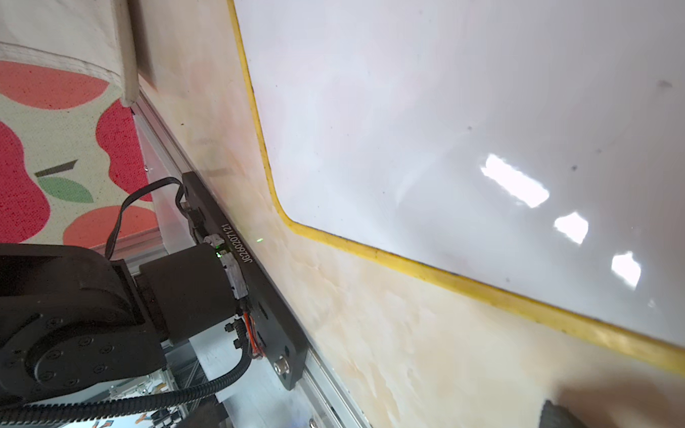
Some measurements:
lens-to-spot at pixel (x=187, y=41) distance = 23.1 centimetres
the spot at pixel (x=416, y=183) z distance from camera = 10.9 centimetres
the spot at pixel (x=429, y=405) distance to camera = 13.7 centimetres
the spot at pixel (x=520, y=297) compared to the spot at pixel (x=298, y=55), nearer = The spot at pixel (x=520, y=297)
